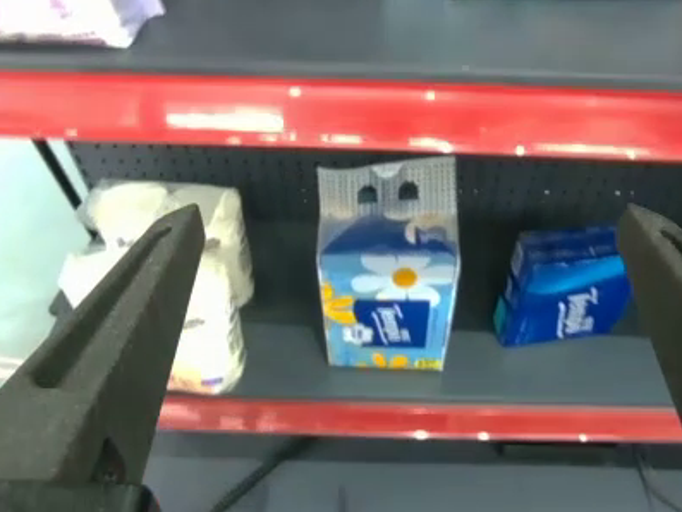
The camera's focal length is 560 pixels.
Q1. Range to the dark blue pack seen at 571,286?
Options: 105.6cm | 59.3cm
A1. 59.3cm

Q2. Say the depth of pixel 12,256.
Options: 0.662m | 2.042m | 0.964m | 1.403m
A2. 1.403m

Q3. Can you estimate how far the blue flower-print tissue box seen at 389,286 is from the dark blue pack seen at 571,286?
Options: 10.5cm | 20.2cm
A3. 20.2cm

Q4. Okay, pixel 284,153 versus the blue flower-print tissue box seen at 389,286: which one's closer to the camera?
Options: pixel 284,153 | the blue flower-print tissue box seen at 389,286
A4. the blue flower-print tissue box seen at 389,286

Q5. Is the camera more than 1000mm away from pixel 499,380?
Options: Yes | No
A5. No

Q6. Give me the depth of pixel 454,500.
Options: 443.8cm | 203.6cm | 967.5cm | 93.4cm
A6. 93.4cm

